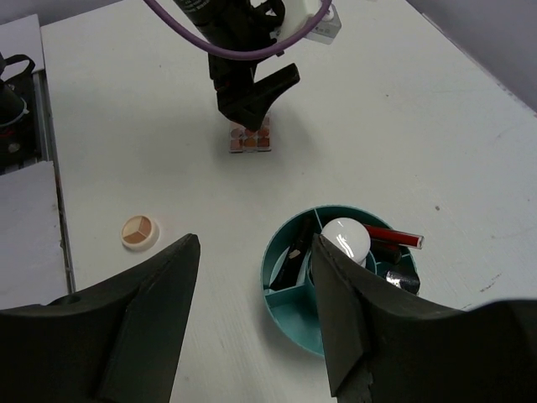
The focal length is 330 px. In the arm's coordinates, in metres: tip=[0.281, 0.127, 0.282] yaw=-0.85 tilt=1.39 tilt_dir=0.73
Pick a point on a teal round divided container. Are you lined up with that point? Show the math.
Teal round divided container: at (291, 306)
Spot straight below the gripper: (273, 321)
Error right in the picture ~ 0.018 m
Error up in the picture ~ 0.021 m
Picture right, in the arm's axes = (cos(yaw), sin(yaw)) = (cos(-0.85), sin(-0.85)) = (0.660, -0.751)
Picture up, in the arm's axes = (-sin(yaw), cos(yaw)) = (0.751, 0.660)
Move = error right * picture right + error up * picture up = 0.018 * (0.660, -0.751) + 0.021 * (0.751, 0.660) = (0.028, 0.000) m
New position = tip + move = (0.281, 0.127) + (0.028, 0.000) = (0.309, 0.127) m
Distance to move = sqrt(0.028**2 + 0.000**2) = 0.028 m
Lined up (within 0.02 m)? 0.028 >= 0.02, so no
